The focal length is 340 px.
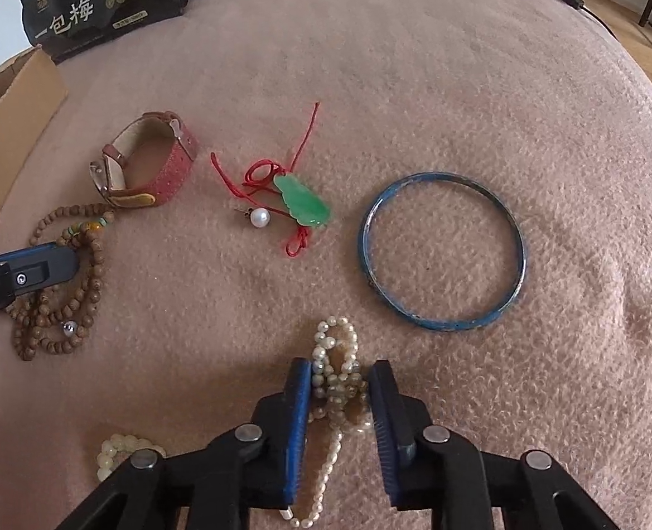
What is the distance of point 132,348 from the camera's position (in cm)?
13.4

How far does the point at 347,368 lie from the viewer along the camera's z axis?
119mm

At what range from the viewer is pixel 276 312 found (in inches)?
5.23

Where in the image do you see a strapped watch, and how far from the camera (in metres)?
(143, 162), 0.172 metres

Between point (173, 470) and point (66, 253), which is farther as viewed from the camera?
point (66, 253)

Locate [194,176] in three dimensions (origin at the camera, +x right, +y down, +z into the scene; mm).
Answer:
(-67, -46, 163)

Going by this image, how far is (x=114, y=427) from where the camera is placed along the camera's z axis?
12.1 centimetres

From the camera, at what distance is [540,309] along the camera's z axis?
0.120 meters

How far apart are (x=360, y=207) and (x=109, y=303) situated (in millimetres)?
128

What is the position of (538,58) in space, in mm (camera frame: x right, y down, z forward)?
(149, -149, 176)

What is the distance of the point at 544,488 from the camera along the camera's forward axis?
5.2cm

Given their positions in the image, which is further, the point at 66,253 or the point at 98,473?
the point at 66,253

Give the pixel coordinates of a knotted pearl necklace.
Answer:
(336, 388)

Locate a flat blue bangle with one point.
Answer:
(442,251)

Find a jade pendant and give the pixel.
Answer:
[305, 201]

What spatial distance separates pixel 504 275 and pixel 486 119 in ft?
0.289

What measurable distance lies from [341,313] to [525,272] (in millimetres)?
79

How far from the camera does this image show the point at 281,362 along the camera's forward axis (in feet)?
0.412

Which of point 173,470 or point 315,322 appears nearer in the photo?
point 173,470

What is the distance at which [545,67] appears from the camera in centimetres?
17.3

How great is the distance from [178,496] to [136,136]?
0.185m
